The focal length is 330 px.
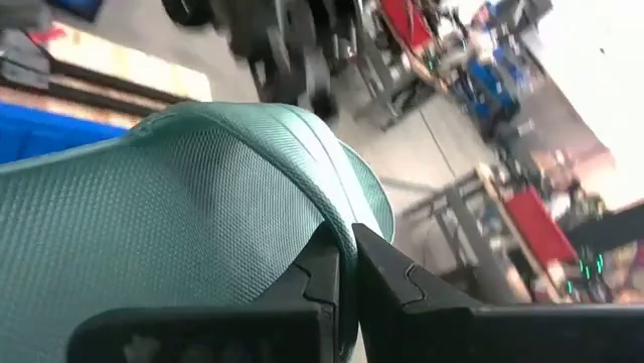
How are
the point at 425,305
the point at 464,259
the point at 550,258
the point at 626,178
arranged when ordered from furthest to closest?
the point at 626,178, the point at 464,259, the point at 550,258, the point at 425,305

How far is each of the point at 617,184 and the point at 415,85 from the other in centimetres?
336.3

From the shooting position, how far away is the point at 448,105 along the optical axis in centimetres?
679.1

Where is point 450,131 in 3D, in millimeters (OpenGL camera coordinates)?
(2344, 847, -5891)

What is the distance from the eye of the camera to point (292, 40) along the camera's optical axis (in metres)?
0.27

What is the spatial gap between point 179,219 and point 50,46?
0.66 m

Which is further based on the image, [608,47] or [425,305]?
[608,47]

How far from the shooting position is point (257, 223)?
0.14m

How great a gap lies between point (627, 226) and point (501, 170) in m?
1.46

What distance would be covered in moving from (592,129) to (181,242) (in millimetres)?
6342

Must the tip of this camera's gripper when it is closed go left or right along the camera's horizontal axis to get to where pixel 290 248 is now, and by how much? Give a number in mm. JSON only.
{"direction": "left", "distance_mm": 24}

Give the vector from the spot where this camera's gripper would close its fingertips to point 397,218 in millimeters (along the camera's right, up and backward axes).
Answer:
(722, -350, -2976)

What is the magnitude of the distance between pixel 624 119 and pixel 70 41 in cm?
613.6

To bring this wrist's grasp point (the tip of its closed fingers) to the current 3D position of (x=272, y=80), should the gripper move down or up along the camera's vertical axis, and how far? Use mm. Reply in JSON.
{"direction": "up", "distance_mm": 100}

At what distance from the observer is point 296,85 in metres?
0.27

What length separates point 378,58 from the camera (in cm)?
334.8

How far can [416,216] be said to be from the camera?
11.073ft

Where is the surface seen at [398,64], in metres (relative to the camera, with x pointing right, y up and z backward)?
(0.825, 1.193, -3.417)

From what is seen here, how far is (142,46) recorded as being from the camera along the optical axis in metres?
1.97

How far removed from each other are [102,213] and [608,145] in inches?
247.04

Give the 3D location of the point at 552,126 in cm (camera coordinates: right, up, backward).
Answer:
(374.0, 83.6, -522.3)

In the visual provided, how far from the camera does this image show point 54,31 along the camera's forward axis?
60.1 centimetres

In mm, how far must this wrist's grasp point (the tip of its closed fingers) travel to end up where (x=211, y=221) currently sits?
62

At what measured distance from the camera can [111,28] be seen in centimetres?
186.6

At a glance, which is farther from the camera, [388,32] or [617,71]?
[617,71]

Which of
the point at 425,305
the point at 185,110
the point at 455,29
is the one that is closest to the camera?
the point at 425,305

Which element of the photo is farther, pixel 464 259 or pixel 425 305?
pixel 464 259
